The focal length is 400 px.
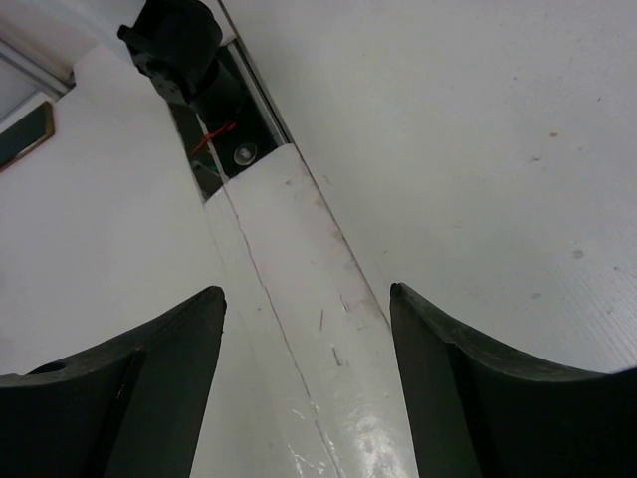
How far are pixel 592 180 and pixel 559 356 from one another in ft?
0.470

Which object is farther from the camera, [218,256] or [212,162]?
[212,162]

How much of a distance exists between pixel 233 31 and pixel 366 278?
1.318ft

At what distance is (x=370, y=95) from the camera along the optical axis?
0.421 m

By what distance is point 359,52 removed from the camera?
1.452 feet

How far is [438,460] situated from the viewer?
89 millimetres

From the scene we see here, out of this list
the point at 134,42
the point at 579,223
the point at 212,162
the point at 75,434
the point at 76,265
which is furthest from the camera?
the point at 76,265

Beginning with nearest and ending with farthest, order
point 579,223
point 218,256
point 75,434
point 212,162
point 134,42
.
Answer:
point 75,434 → point 579,223 → point 134,42 → point 218,256 → point 212,162

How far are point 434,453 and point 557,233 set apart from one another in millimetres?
283

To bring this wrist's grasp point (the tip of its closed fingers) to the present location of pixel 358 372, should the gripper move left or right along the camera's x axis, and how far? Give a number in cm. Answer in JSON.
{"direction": "right", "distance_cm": 3.9}

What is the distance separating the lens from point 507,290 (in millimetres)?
317

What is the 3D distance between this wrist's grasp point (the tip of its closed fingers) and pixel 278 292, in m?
0.250

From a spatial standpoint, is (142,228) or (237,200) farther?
(142,228)

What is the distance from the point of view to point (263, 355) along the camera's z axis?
38.2 centimetres

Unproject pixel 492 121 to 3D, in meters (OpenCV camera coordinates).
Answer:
(0.159, -0.111, 0.361)

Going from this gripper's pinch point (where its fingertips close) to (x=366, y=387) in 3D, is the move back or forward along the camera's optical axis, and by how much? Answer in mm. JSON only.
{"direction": "forward", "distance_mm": 186}

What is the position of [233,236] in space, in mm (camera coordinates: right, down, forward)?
(-96, -6, 436)

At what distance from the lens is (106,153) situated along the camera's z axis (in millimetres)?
568

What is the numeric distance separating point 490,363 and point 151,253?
1.537ft

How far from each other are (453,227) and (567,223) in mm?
88

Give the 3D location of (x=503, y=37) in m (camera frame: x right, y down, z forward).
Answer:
(0.179, -0.200, 0.381)

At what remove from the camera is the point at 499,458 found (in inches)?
2.50

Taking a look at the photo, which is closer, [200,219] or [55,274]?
[200,219]

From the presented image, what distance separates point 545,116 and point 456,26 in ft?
0.460

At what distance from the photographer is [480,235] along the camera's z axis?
0.337 m

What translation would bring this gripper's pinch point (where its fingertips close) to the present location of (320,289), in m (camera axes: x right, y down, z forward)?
(0.006, 0.026, 0.228)

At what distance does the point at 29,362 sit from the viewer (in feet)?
1.659
